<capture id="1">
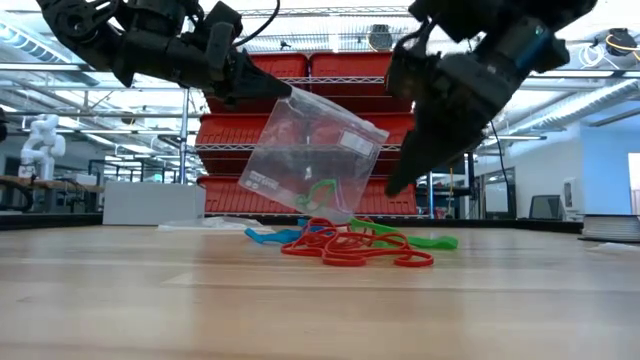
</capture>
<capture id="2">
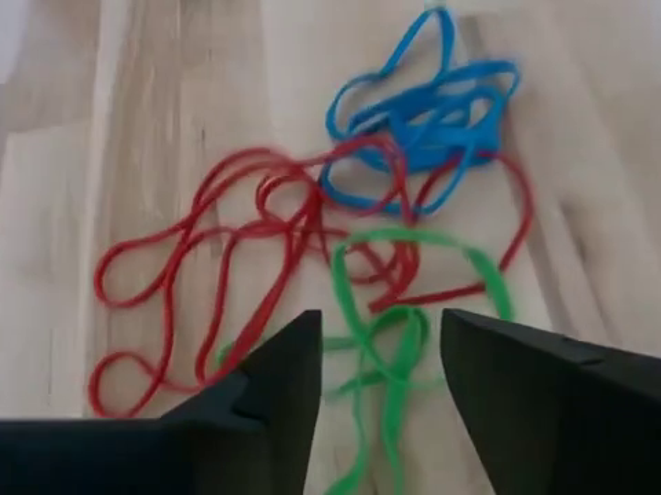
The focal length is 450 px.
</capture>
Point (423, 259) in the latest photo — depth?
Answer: About 16.7 centimeters.
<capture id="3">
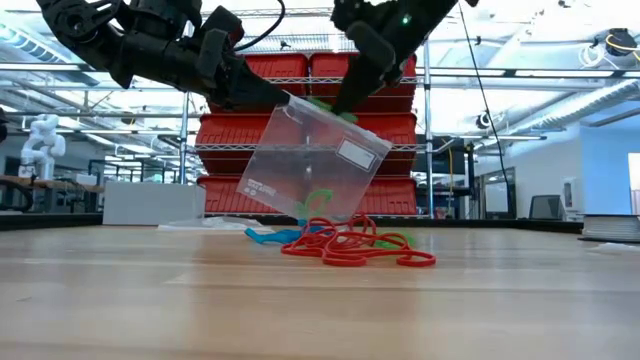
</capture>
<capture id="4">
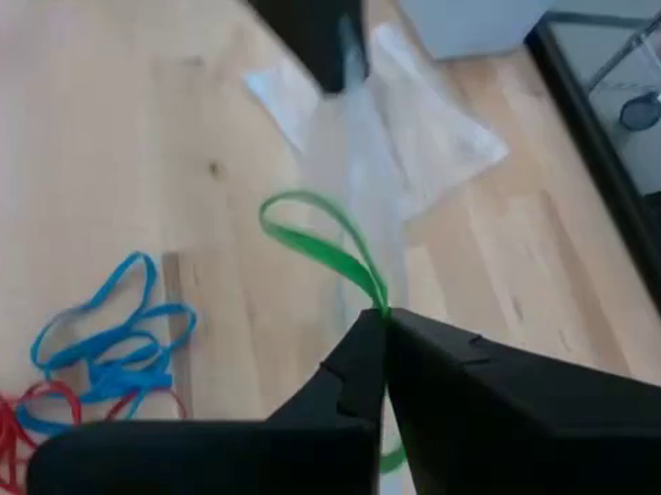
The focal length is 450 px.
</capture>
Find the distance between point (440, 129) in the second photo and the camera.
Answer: It's roughly 17.3 centimeters from the lens.
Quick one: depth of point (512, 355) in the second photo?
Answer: Around 7.4 centimeters.
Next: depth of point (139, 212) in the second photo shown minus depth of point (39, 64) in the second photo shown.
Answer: -4.0 centimeters.
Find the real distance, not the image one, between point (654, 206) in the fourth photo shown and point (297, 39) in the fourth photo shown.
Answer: The distance is about 68.8 centimeters.
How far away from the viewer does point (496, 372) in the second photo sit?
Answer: Its depth is about 7.4 centimeters.
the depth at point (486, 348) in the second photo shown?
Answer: It's roughly 8.1 centimeters from the lens.
